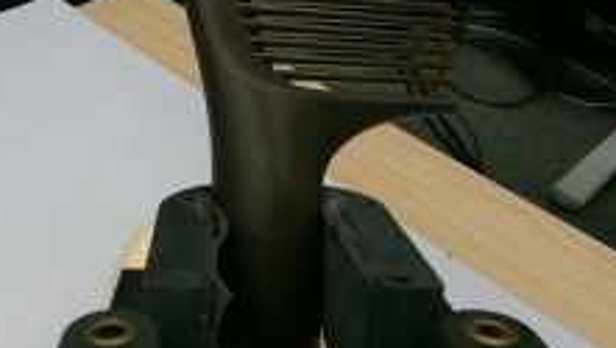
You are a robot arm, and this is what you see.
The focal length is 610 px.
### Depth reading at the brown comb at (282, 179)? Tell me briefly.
About 9.4 centimeters.

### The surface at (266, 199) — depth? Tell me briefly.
The surface at (266, 199) sits about 9.4 centimeters away.

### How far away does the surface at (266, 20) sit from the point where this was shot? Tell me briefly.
Somewhere near 9.8 centimeters.

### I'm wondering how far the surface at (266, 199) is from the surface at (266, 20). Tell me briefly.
It comes to 2.9 centimeters.

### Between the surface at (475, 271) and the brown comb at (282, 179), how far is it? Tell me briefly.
Roughly 29.8 centimeters in a straight line.

